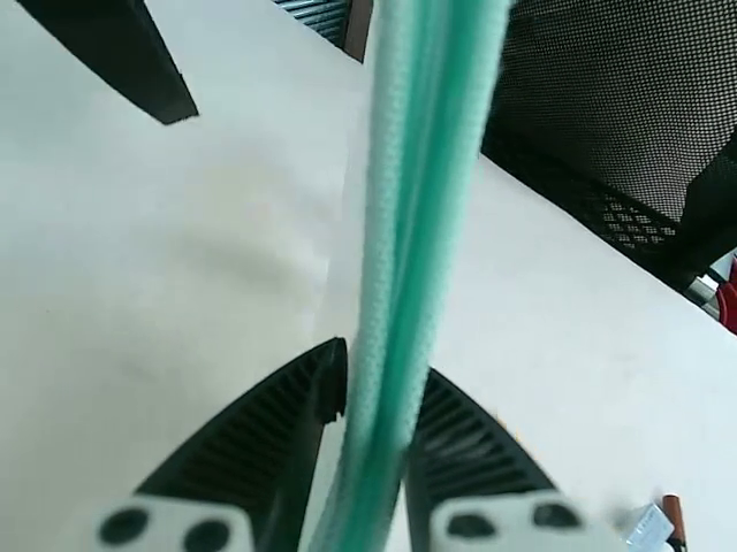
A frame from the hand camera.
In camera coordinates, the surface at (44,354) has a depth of 22 cm.
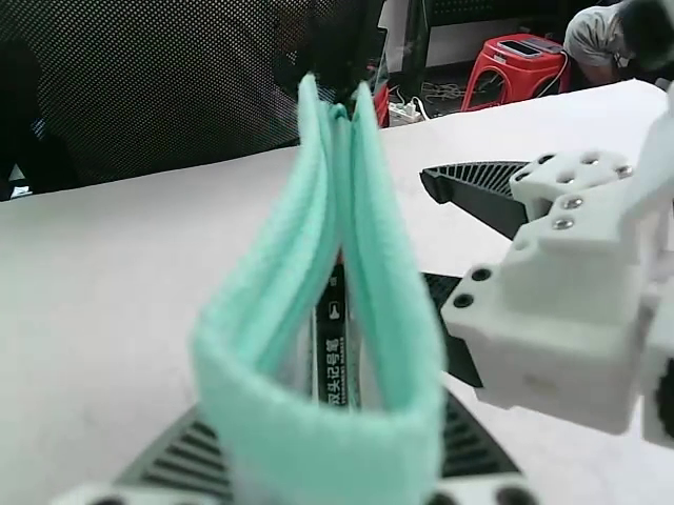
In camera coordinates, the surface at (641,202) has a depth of 12 cm.
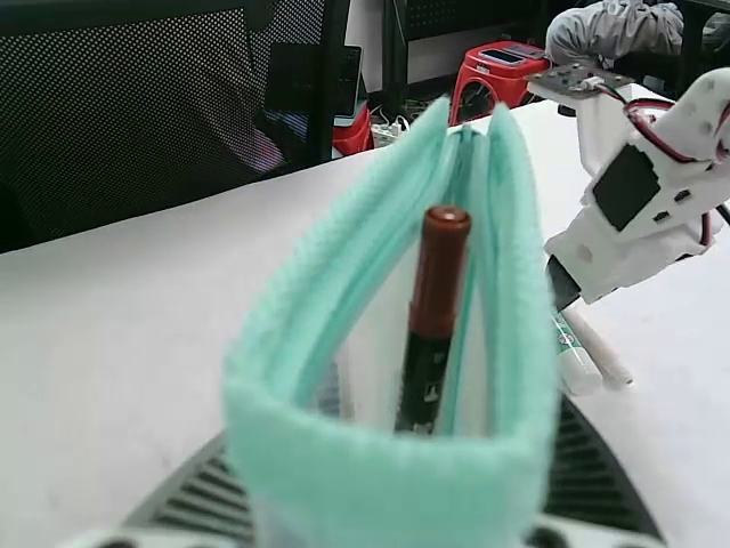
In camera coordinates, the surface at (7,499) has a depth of 26 cm.
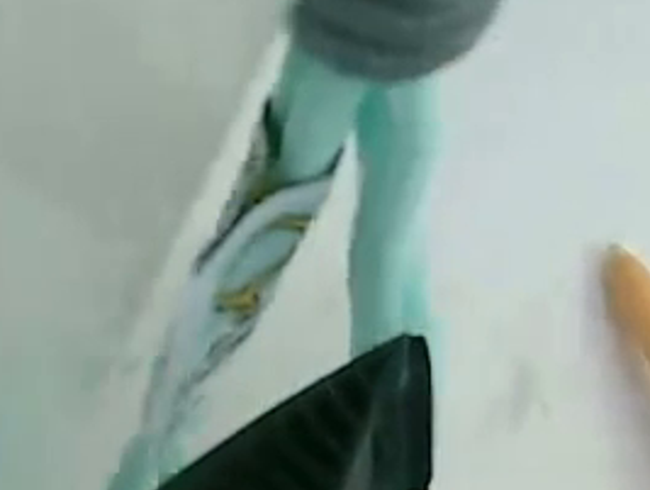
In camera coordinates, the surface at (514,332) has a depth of 24 cm.
